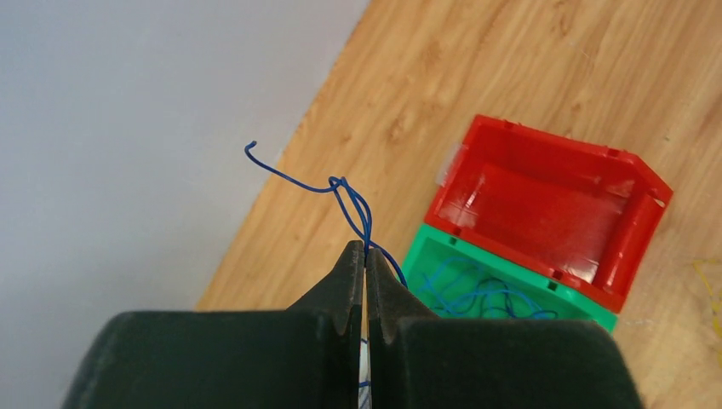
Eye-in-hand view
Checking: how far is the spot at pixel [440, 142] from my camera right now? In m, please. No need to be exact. Approximately 0.45 m
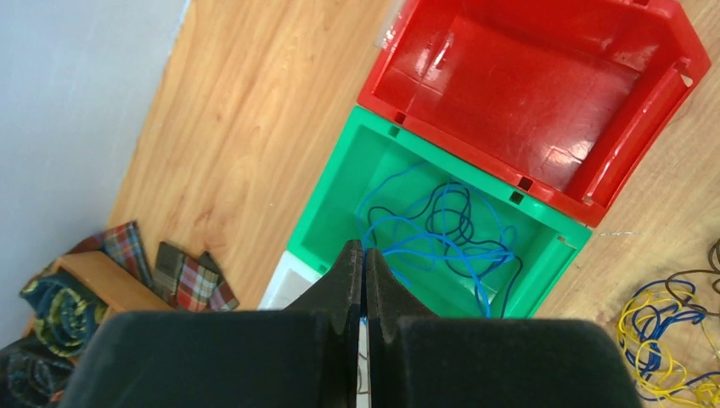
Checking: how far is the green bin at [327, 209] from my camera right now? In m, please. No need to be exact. Approximately 0.28 m
